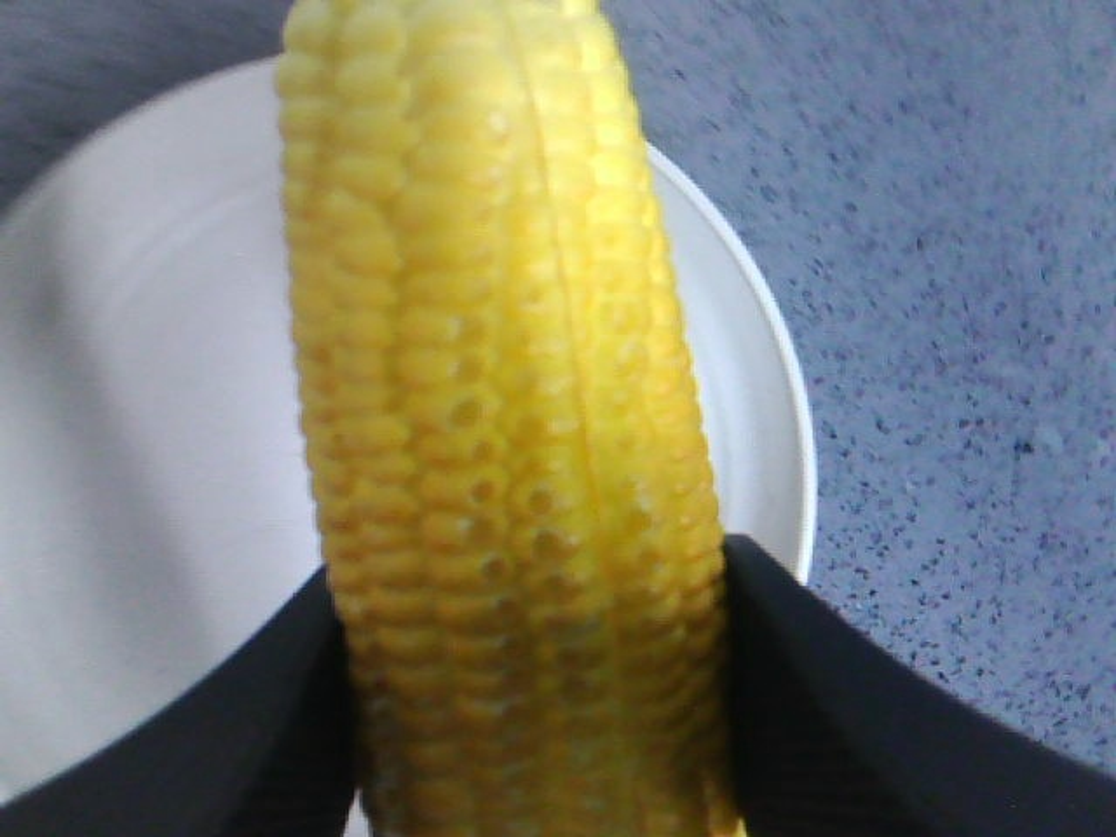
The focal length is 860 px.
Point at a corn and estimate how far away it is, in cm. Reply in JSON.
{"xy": [510, 461], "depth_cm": 8.8}
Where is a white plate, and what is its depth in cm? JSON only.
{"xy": [157, 522], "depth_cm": 20.1}
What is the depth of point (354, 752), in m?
0.101
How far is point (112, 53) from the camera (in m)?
0.205
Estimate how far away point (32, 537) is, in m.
0.195
